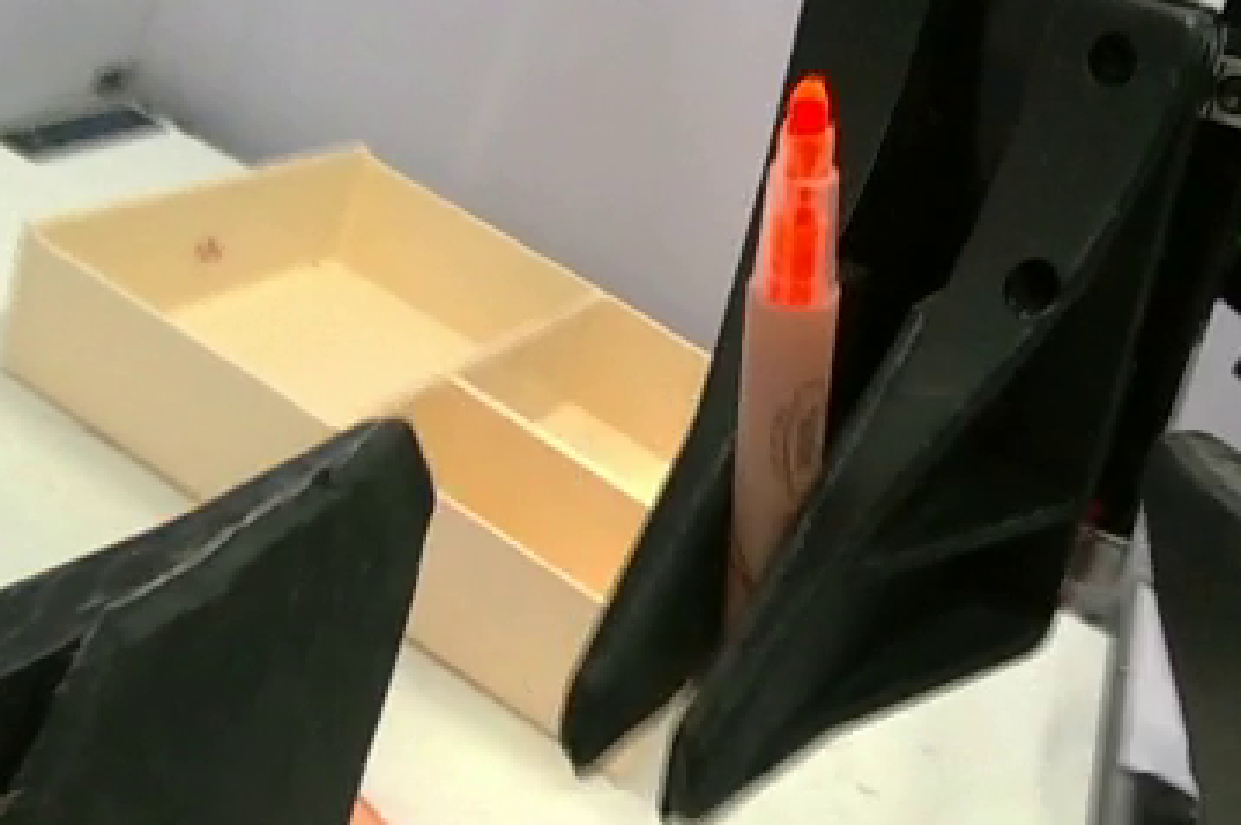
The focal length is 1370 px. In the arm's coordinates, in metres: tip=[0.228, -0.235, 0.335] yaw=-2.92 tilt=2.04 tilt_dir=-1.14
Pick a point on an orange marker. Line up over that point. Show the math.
Orange marker: at (788, 351)
Where the gripper would land: (666, 701)
Gap right in the image ≈ -0.002 m
Gap up in the image ≈ 0.017 m
Image right, in the arm's axes = (cos(yaw), sin(yaw)) = (cos(-2.92), sin(-2.92)) = (-0.976, -0.220)
Image up, in the arm's axes = (-sin(yaw), cos(yaw)) = (0.220, -0.976)
Move = gap right * image right + gap up * image up = -0.002 * (-0.976, -0.220) + 0.017 * (0.220, -0.976) = (0.006, -0.016) m
Target = tip + move = (0.228, -0.235) + (0.006, -0.016) = (0.234, -0.251) m
Length of the move = sqrt(0.006^2 + (-0.016)^2) = 0.017 m
Already lined up (within 0.02 m)? 0.017 < 0.02, so yes
